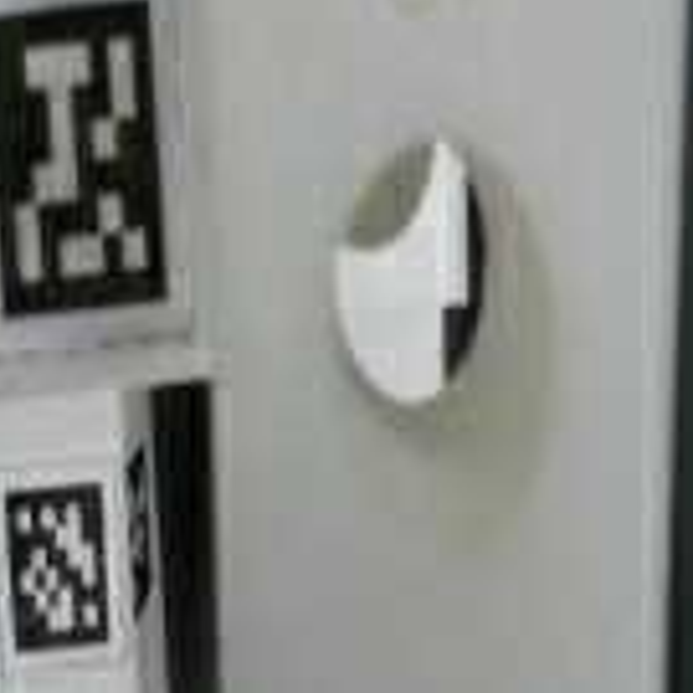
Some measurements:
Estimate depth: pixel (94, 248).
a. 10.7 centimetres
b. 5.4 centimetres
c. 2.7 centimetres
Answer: a
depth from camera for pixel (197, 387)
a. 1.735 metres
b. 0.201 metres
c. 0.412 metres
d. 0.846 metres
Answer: b
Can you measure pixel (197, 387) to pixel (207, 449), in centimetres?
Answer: 0.9 centimetres
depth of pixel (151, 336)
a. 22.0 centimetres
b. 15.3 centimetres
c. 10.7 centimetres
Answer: c
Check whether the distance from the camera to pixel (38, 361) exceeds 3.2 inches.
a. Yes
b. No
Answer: a
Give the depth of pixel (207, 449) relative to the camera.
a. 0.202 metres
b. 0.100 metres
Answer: a
